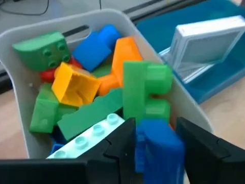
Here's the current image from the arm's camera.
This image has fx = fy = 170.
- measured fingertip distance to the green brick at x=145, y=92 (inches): 1.6
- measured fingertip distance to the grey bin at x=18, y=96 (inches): 5.2
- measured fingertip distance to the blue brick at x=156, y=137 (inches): 0.6
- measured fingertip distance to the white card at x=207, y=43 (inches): 5.7
